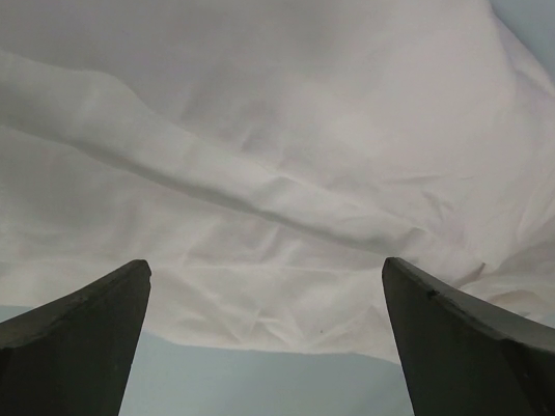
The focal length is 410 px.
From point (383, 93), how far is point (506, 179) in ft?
0.48

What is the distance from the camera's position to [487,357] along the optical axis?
7.9cm

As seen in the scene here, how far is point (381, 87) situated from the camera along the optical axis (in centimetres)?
18.5

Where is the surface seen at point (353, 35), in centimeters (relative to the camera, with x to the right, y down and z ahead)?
(3.0, -6.8, 16.2)

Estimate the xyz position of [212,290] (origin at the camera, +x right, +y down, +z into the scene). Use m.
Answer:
(-0.037, 0.048, 0.230)

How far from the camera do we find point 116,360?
0.12 meters

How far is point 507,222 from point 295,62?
0.25 metres

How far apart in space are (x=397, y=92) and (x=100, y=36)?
128 mm

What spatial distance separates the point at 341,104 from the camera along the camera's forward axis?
0.600ft

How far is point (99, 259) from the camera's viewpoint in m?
0.18

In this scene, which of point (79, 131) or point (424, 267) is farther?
point (424, 267)

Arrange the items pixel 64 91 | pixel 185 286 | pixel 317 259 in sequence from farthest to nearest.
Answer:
pixel 317 259, pixel 185 286, pixel 64 91

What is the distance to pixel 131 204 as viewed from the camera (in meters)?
0.17

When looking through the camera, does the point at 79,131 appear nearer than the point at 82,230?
Yes

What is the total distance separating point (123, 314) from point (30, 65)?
8.4 centimetres

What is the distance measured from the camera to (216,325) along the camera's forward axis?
0.24 meters

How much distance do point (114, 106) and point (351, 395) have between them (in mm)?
442

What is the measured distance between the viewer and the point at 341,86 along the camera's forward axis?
17.7 cm

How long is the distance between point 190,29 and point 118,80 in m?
0.03

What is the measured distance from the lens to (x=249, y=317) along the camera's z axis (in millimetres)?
254

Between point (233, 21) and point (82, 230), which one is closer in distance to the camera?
point (233, 21)

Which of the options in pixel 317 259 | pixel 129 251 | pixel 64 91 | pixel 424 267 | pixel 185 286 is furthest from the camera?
pixel 424 267

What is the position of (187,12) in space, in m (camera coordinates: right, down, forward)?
(-0.030, -0.064, 0.134)
